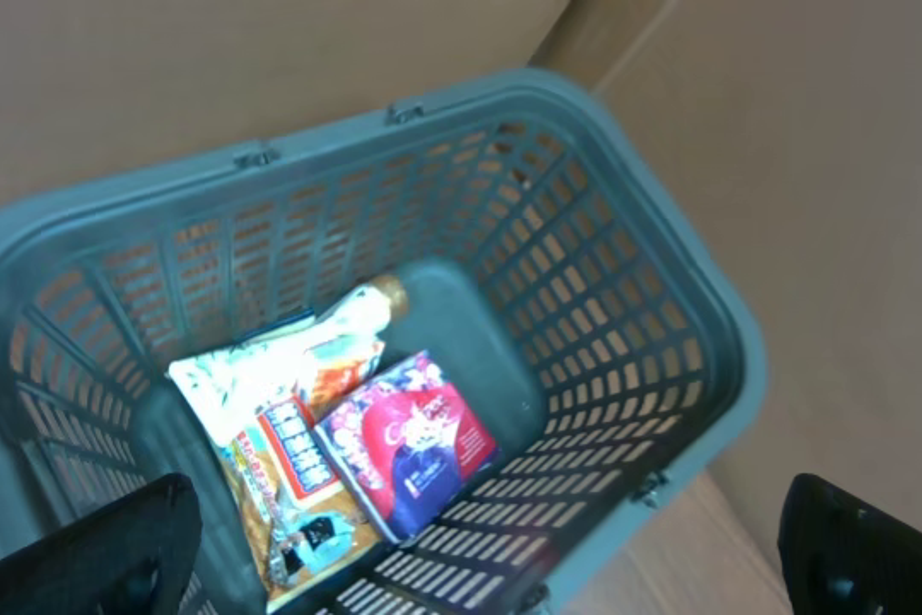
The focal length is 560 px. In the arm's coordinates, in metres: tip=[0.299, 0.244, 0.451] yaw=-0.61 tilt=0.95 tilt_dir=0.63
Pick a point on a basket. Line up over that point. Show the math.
Basket: pixel (666, 325)
Going straight down, the gripper lands at: (260, 543)
Error right in the image: about 0.264 m
Error up in the image: about 0.163 m
Image right, in the arm's axes = (cos(yaw), sin(yaw)) = (cos(-0.61), sin(-0.61)) = (0.820, -0.573)
Image up, in the arm's axes = (-sin(yaw), cos(yaw)) = (0.573, 0.820)
Move = error right * image right + error up * image up = 0.264 * (0.820, -0.573) + 0.163 * (0.573, 0.820) = (0.310, -0.018) m
Goal = tip + move = (0.299, 0.244) + (0.310, -0.018) = (0.609, 0.226) m
Length of the move = sqrt(0.310^2 + (-0.018)^2) = 0.311 m
Already lined up (within 0.02 m)? 0.311 >= 0.02, so no
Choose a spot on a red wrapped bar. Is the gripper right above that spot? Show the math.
Red wrapped bar: pixel (282, 470)
Going straight down, the gripper lands at: (260, 543)
Error right in the image: about 0.007 m
Error up in the image: about 0.055 m
Image right, in the arm's axes = (cos(yaw), sin(yaw)) = (cos(-0.61), sin(-0.61)) = (0.820, -0.573)
Image up, in the arm's axes = (-sin(yaw), cos(yaw)) = (0.573, 0.820)
Move = error right * image right + error up * image up = 0.007 * (0.820, -0.573) + 0.055 * (0.573, 0.820) = (0.037, 0.041) m
Goal = tip + move = (0.299, 0.244) + (0.037, 0.041) = (0.336, 0.285) m
Length of the move = sqrt(0.037^2 + 0.041^2) = 0.055 m
Lined up (within 0.02 m)? 0.055 >= 0.02, so no
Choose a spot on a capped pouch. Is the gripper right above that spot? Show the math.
Capped pouch: pixel (301, 349)
Going straight down, the gripper lands at: (260, 543)
Error right in the image: about 0.006 m
Error up in the image: about 0.153 m
Image right, in the arm's axes = (cos(yaw), sin(yaw)) = (cos(-0.61), sin(-0.61)) = (0.820, -0.573)
Image up, in the arm's axes = (-sin(yaw), cos(yaw)) = (0.573, 0.820)
Move = error right * image right + error up * image up = 0.006 * (0.820, -0.573) + 0.153 * (0.573, 0.820) = (0.093, 0.122) m
Goal = tip + move = (0.299, 0.244) + (0.093, 0.122) = (0.392, 0.366) m
Length of the move = sqrt(0.093^2 + 0.122^2) = 0.153 m
Lined up (within 0.02 m)? 0.153 >= 0.02, so no
